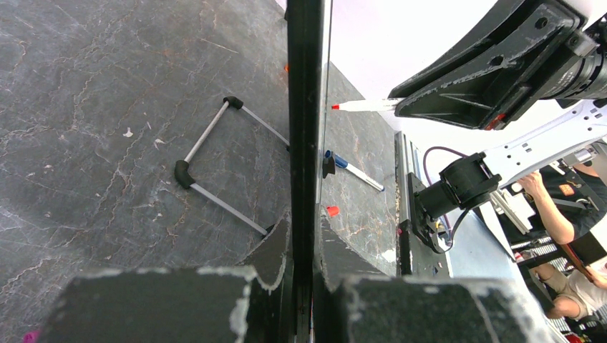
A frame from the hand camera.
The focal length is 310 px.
Between the point at (x=248, y=71) and the point at (x=138, y=78), the one closer to the camera is the point at (x=138, y=78).
The distance between the lens and the point at (x=361, y=184) is 50.5 centimetres.
The depth offset of the point at (x=197, y=188) relative to the point at (x=17, y=280) is 11.1 centimetres.
From the point at (x=97, y=44) to the point at (x=361, y=184) it is 38.3 centimetres.
The distance between the camera and the point at (x=97, y=44) comes out to 28.2 centimetres.
The camera is separated from the point at (x=89, y=106) by 24.3 centimetres.
The straight-line distance between the point at (x=197, y=188) and the point at (x=89, y=106) is 10.4 centimetres.
